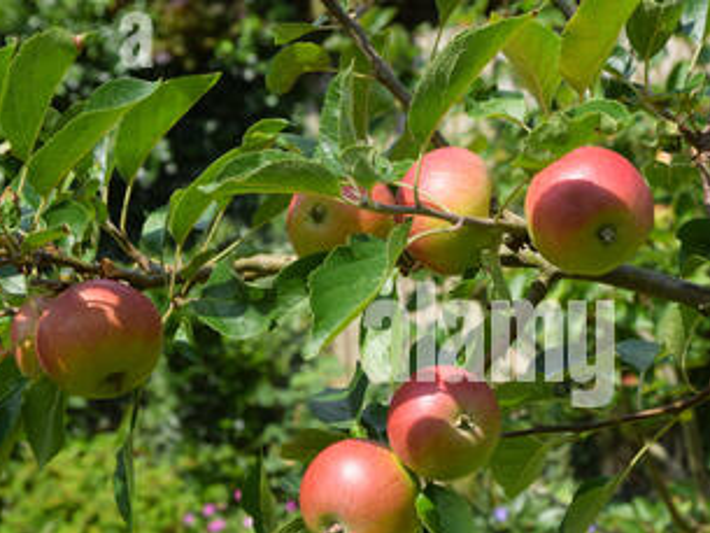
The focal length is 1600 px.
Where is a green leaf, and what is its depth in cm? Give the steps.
Location: (33, 87)
Endpoints: (12, 152), (57, 29)
Apparent span = √((57 − 12)² + (152 − 29)²) = 131 px
True span ≈ 7.0 cm
Distance = focal length × true span / apparent span = 1600 × 7.0 / 131 = 85.5 cm
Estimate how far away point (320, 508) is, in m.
0.847
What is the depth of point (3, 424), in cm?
88.2
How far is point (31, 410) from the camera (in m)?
0.893
